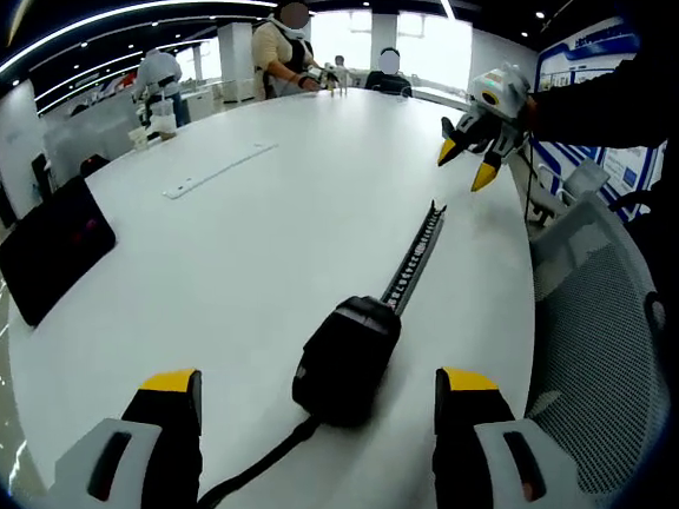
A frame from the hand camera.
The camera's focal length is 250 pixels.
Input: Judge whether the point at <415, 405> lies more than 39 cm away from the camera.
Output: No
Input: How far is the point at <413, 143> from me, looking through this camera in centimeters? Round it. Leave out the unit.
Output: 65
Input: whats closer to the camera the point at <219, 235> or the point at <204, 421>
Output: point at <204, 421>
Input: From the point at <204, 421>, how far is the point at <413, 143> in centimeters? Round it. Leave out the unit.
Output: 75
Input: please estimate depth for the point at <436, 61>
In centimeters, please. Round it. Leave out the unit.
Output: 360
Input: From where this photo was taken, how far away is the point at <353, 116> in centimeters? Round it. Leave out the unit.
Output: 86
